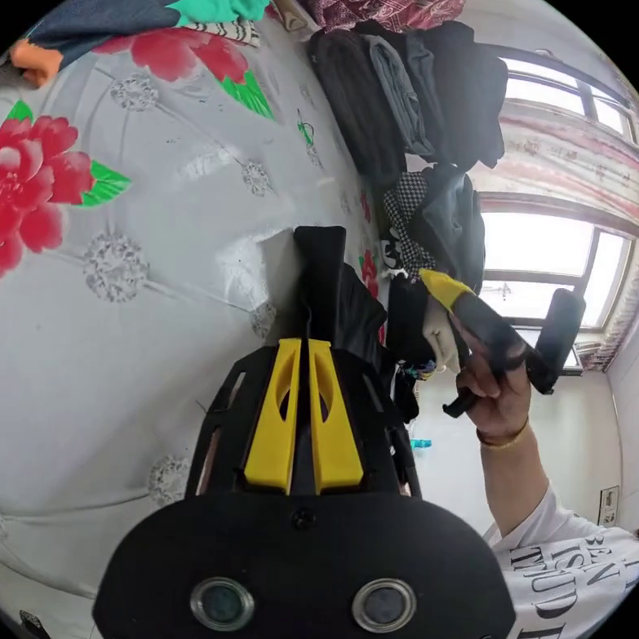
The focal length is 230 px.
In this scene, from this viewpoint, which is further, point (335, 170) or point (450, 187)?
point (450, 187)

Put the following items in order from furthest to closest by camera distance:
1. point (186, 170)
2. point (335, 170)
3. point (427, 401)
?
point (427, 401), point (335, 170), point (186, 170)

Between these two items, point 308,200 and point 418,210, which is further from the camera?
point 418,210

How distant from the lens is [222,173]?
5.54 inches

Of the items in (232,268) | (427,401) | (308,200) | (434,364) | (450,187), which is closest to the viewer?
(232,268)

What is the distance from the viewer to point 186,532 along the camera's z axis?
3.3 centimetres

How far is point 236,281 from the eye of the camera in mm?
157

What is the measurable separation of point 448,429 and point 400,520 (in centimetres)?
240.4

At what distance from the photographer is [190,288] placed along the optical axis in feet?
0.403

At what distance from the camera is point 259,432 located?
6.9 cm

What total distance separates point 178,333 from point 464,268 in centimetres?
59.6

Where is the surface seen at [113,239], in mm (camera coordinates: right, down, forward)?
(-97, -41, 79)

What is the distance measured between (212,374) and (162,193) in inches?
4.49

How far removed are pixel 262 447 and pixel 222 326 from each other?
0.329ft

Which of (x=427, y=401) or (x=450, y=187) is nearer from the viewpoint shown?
(x=450, y=187)

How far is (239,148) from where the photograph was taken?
0.502 feet

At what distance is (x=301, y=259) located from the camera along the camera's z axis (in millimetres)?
239

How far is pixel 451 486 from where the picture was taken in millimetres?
1474

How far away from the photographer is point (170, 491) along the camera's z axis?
0.296 feet

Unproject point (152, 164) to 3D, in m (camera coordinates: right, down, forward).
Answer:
(-0.092, -0.091, 0.092)

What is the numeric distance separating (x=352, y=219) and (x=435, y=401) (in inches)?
89.60

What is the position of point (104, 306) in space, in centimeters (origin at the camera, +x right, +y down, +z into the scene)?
(-9.7, -0.9, 7.7)

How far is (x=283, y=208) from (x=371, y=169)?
361 mm
